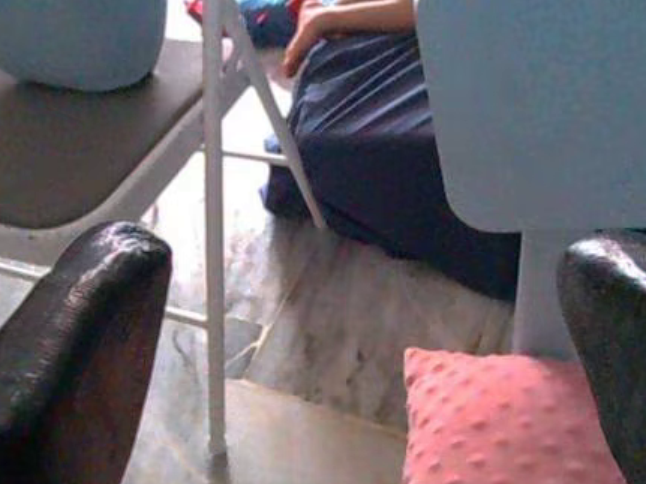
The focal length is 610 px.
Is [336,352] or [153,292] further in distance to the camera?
[336,352]

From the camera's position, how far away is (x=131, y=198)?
1.924 ft

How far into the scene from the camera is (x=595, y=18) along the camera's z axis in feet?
1.006

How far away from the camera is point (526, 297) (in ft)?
1.442

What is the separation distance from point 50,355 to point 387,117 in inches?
32.42

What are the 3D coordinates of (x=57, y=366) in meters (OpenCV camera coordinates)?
(-0.027, 0.013, 0.063)

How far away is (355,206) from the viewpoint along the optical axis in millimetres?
912

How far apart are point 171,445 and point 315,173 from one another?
432 millimetres

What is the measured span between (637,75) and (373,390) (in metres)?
0.601

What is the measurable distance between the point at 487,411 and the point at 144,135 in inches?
17.09

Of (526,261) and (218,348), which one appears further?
(218,348)

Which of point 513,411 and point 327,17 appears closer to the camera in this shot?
point 513,411

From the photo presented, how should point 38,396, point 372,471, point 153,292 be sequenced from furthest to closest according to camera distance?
point 372,471 → point 153,292 → point 38,396

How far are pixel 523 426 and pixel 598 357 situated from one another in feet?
1.082

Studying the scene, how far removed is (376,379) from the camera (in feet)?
2.771

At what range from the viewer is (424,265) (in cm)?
94.7

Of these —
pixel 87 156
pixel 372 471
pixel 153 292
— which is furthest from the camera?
pixel 372 471

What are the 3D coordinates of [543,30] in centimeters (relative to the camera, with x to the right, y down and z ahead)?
(11.6, -11.1, 31.5)

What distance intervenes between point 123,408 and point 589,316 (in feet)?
0.224

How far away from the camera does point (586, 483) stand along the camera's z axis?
360mm

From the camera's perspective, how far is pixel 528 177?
1.220ft

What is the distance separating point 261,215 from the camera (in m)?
1.064

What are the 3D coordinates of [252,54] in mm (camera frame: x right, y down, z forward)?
(-82, -220, 707)
